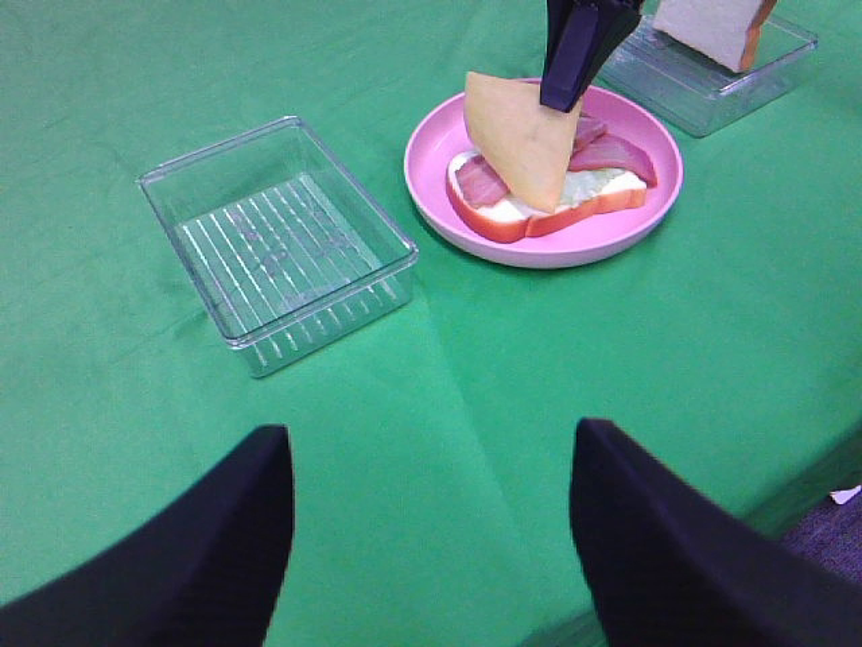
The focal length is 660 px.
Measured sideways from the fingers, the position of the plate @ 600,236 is 0.13 m right.
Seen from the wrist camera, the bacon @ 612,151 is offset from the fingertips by 0.15 m right.
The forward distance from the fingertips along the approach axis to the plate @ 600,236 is 0.37 m.
